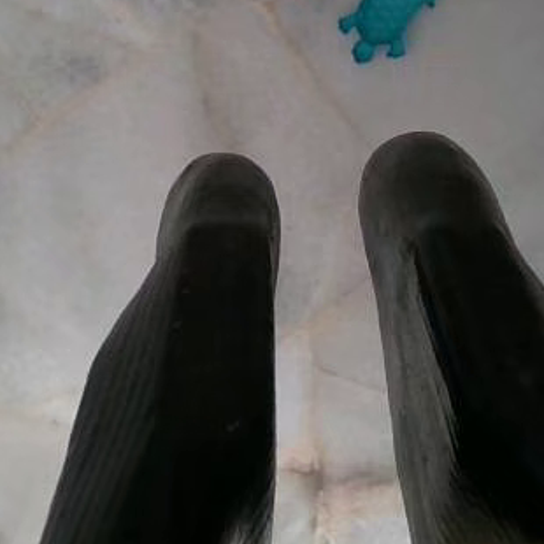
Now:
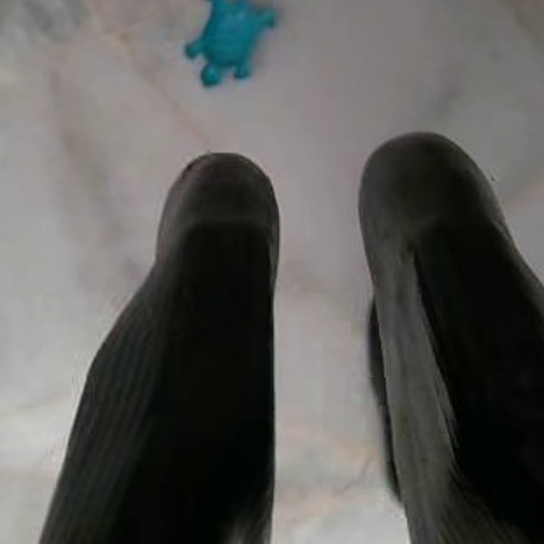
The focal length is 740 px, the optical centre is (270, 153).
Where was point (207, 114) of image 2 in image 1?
[354, 91]
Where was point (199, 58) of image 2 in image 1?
[351, 33]
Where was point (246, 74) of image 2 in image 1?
[399, 53]
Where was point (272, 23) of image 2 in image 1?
[431, 4]
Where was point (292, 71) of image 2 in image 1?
[445, 53]
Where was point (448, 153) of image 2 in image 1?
on the gripper
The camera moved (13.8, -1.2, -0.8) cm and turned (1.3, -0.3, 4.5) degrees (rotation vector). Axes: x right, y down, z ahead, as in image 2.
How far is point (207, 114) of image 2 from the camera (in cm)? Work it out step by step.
In image 1: (354, 91)
Lens distortion: small
With the camera's turn undone = (354, 91) rotated by (-1.3, 0.3, -4.5) degrees = (353, 101)
Shift in x = 353 − 207 = 146 px
Pixels from centre = 353 − 270 = 83 px
Depth = (focal length × move right − pixels from centre × move ahead) / shift = (740 × 13.8 − 83 × (-0.8)) / 146 = (10212 − (-66.4)) / 146 = 10278.4 / 146 = 70.4 cm
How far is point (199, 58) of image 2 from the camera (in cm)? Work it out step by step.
In image 1: (351, 33)
Lens distortion: small
With the camera's turn undone = (351, 33) rotated by (-1.3, 0.3, -4.5) degrees = (346, 44)
Shift in x = 346 − 199 = 147 px
Pixels from centre = 346 − 270 = 76 px
Depth = (focal length × move right − pixels from centre × move ahead) / shift = (740 × 13.8 − 76 × (-0.8)) / 147 = (10212 − (-60.8)) / 147 = 10272.8 / 147 = 69.9 cm
